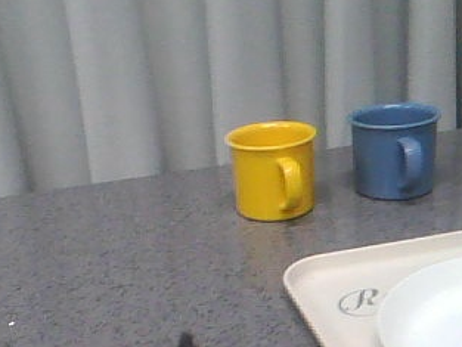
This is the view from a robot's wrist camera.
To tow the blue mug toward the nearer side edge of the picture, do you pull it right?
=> Yes.
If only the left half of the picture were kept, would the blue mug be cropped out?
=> Yes.
